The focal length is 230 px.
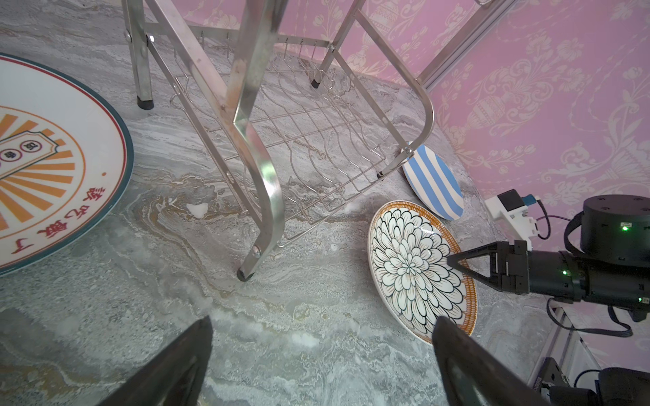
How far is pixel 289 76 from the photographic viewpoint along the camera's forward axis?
0.454 meters

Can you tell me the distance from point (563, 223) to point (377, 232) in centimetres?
57.1

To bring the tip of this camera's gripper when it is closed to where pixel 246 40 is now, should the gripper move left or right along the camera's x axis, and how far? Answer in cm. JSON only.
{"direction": "left", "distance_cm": 3.5}

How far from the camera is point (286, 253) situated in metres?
0.283

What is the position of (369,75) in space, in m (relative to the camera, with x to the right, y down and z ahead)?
(0.135, -0.331, 0.648)

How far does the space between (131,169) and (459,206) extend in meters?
0.620

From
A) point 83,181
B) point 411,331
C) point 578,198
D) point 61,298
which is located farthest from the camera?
point 578,198

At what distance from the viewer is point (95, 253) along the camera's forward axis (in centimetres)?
19.5

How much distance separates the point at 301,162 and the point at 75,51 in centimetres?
29.4

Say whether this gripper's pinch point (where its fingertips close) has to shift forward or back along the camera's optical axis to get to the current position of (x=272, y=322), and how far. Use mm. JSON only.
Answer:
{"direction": "forward", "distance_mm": 145}

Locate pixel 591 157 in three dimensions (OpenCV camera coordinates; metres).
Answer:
(0.636, -0.093, 0.536)

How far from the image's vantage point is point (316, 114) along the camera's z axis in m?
0.444

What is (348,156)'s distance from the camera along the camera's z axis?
1.428 ft

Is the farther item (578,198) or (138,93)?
(578,198)

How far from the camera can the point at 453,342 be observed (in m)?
0.083

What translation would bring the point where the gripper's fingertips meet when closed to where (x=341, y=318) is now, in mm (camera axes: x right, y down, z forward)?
(23, 87, 186)

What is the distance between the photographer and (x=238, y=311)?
23.0 cm

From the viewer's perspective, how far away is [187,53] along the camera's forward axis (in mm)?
148

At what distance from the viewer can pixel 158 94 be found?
29.4 centimetres

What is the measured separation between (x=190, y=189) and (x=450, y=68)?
852 mm

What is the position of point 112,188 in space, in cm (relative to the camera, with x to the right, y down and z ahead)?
(-18.9, -0.9, 20.5)

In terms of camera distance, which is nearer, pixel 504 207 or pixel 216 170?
pixel 216 170

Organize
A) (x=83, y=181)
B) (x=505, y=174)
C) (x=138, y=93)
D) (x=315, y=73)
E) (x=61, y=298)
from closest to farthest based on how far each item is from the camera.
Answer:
(x=61, y=298)
(x=83, y=181)
(x=138, y=93)
(x=315, y=73)
(x=505, y=174)

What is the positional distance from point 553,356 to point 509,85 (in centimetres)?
63.3

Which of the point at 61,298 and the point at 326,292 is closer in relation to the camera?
the point at 61,298

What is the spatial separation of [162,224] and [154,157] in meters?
0.077

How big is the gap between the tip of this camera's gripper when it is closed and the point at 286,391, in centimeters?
17.9
